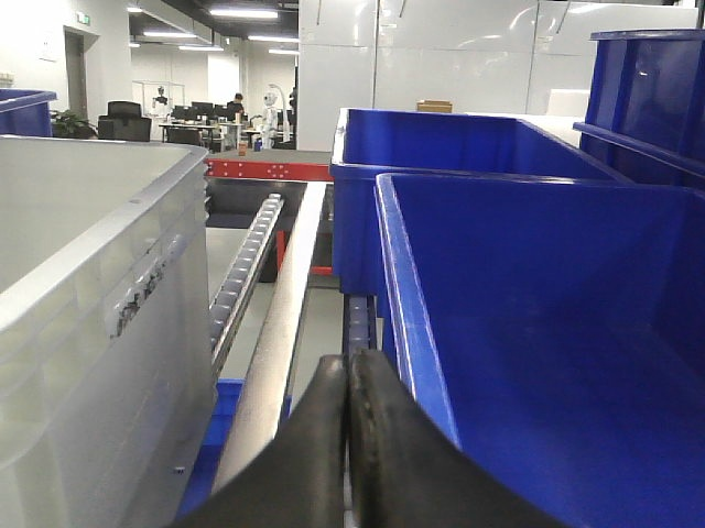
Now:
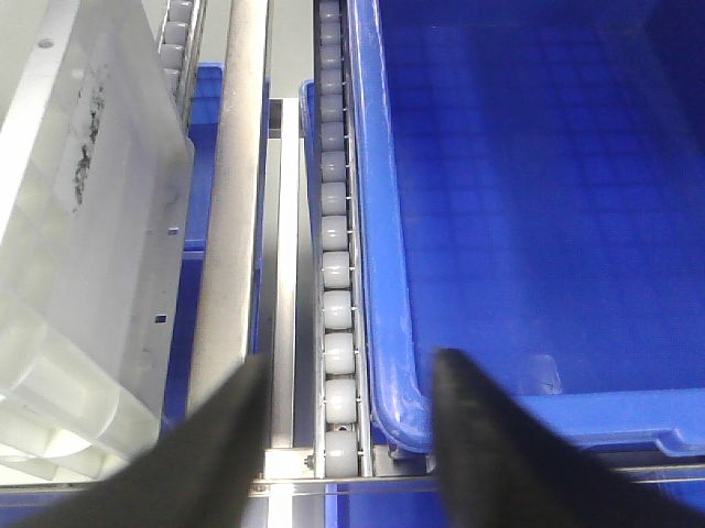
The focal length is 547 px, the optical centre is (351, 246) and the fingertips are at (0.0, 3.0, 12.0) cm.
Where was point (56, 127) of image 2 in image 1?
[122, 257]
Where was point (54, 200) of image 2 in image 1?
[100, 312]
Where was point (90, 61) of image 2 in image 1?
[162, 238]
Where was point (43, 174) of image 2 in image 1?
[101, 279]
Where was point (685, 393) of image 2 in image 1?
out of view
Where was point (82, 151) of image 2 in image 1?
[134, 296]
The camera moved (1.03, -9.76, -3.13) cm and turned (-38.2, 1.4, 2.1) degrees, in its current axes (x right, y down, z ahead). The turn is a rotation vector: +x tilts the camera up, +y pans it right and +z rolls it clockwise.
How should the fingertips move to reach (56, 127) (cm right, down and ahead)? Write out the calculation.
Same point in image 1: (122, 257)
Lens distortion: small
Without the rotation = (122, 257) rotated by (38.2, -1.4, -2.1) degrees = (39, -157)
Parallax in y = -157 - 127 = -284 px
Pixels from centre = -157 - 246 = -403 px
Depth = (focal length * move down - pixels from centre * move ahead) / parallax = (547 * (-9.76) - (-403) * (-3.13)) / (-284) = (-5338.72 - 1261.39) / (-284) = -6600.11 / (-284) = 23.2 cm
Right of the camera = (x - centre x) * depth / focal length = (56 - 351) * 23.2 / 547 = -12.5 cm
Down from the camera = (y - centre y) * depth / focal length = (127 - 246) * 23.2 / 547 = -5.0 cm
Offset = (right, down, depth) - fingertips = (-12.5, -5.0, 23.2) - (0.0, 3.0, 12.0) = (-12.5, -8.0, 11.2) cm
Would the fingertips close on that exact spot? no
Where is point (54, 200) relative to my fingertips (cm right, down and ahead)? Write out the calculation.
Same point in image 1: (100, 312)
Lens distortion: small
Without the rotation = (100, 312) rotated by (38.2, -1.4, -2.1) degrees = (38, -76)
Parallax in y = -76 - 200 = -276 px
Pixels from centre = -76 - 246 = -322 px
Depth = (focal length * move down - pixels from centre * move ahead) / parallax = (547 * (-9.76) - (-322) * (-3.13)) / (-276) = (-5338.72 - 1007.86) / (-276) = -6346.58 / (-276) = 23.0 cm
Right of the camera = (x - centre x) * depth / focal length = (54 - 351) * 23.0 / 547 = -12.5 cm
Down from the camera = (y - centre y) * depth / focal length = (200 - 246) * 23.0 / 547 = -1.9 cm
Offset = (right, down, depth) - fingertips = (-12.5, -1.9, 23.0) - (0.0, 3.0, 12.0) = (-12.5, -4.9, 11.0) cm
Would the fingertips close on that exact spot? no
